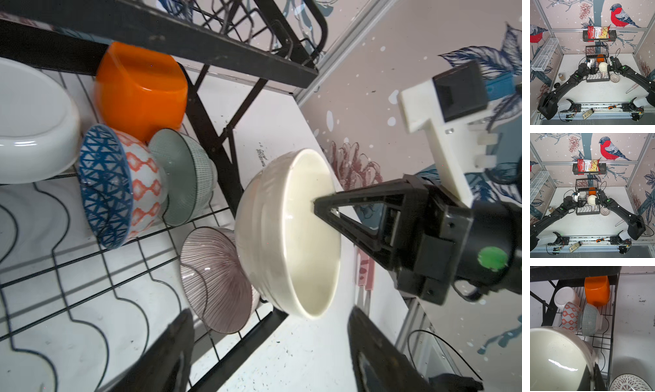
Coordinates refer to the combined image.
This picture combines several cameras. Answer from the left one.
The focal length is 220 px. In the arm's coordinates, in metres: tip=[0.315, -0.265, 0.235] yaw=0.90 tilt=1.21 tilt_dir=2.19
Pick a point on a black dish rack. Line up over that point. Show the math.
Black dish rack: at (55, 249)
Going straight down, the gripper lands at: (144, 353)
Gap right in the image: about -0.111 m
Gap up in the image: about 0.079 m
Image right, in the arm's axes = (cos(yaw), sin(yaw)) = (cos(0.90), sin(0.90)) = (0.622, 0.783)
Image up, in the arm's axes = (-sin(yaw), cos(yaw)) = (-0.783, 0.622)
Move = gap right * image right + gap up * image up = -0.111 * (0.622, 0.783) + 0.079 * (-0.783, 0.622) = (-0.131, -0.038) m
Target = tip + move = (0.315, -0.265) + (-0.131, -0.038) = (0.184, -0.303) m
Length of the move = sqrt((-0.131)^2 + (-0.038)^2) = 0.136 m
Lined up already (within 0.02 m)? 0.136 >= 0.02, so no
